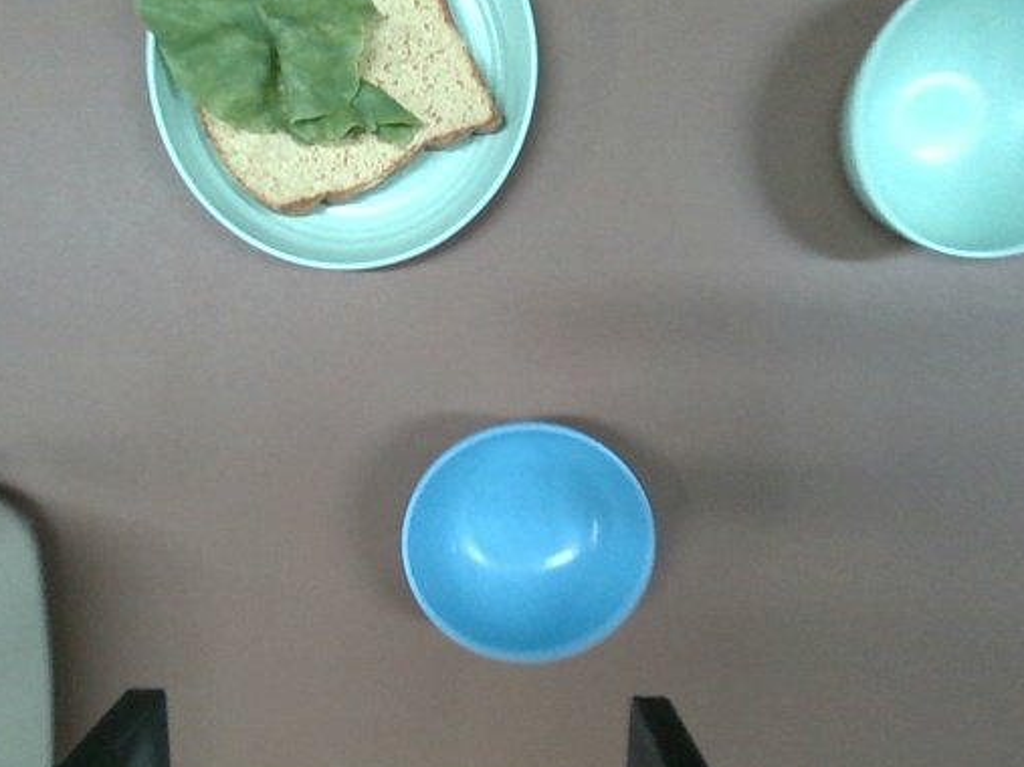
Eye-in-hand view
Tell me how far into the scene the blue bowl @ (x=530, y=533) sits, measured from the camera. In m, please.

approximately 0.467 metres

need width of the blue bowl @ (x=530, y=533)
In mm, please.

approximately 138 millimetres

